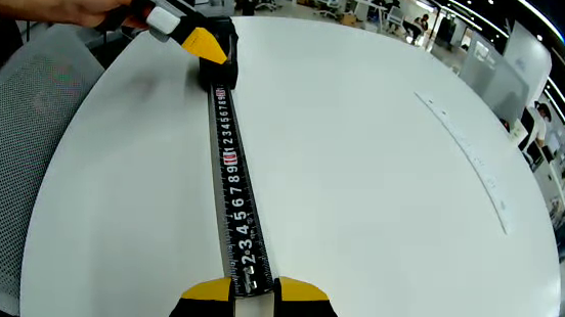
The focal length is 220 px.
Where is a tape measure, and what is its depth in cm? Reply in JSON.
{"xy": [240, 230], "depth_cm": 13.6}
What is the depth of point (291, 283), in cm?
9.5
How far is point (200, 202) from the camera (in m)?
0.159
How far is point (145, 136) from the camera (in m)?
0.200
